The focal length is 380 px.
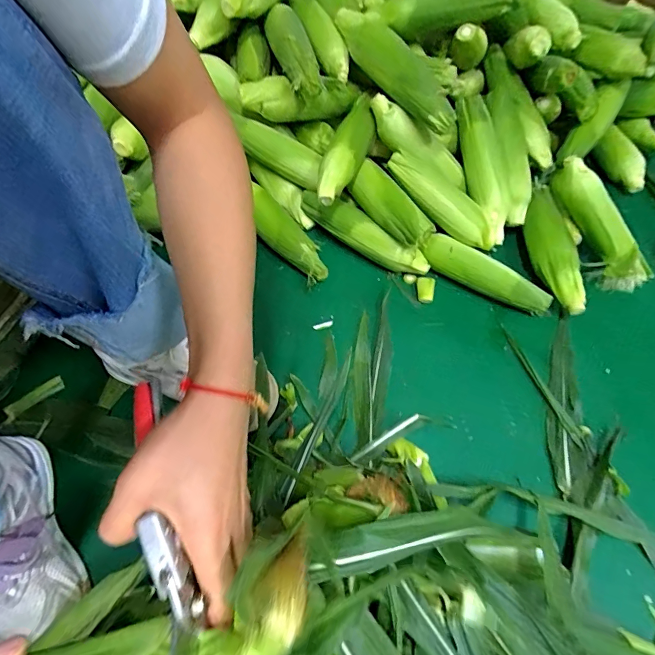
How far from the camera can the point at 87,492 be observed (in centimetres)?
44.2

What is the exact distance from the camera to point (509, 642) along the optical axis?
294 millimetres

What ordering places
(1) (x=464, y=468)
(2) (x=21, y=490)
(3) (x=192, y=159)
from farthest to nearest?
(1) (x=464, y=468) > (2) (x=21, y=490) > (3) (x=192, y=159)

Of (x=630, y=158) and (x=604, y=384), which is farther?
(x=630, y=158)

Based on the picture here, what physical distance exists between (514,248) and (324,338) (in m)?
0.357

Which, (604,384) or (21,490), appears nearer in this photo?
(21,490)

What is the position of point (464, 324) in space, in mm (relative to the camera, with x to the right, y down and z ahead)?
(203, -5, 568)

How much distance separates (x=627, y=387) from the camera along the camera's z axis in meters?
0.541

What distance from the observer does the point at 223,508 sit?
23.1 cm

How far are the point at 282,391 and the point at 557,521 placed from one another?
35.3 centimetres

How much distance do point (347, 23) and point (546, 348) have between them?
54.9 cm

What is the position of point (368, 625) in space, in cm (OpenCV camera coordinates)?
(3.3, 24.0, 31.0)

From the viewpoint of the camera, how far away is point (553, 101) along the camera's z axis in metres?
0.648

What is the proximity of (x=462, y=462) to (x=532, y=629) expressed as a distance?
0.181 m

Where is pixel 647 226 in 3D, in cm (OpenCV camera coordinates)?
(62.2, -19.7, 74.7)

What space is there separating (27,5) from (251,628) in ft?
1.061

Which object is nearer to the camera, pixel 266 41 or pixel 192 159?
pixel 192 159

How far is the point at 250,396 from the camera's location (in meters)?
0.253

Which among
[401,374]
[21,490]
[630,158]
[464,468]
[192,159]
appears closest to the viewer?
[192,159]

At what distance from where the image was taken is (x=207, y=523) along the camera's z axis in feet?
0.729

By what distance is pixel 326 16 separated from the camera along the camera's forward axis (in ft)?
1.958

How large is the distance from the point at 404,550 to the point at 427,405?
244 millimetres

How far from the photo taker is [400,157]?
0.577 meters
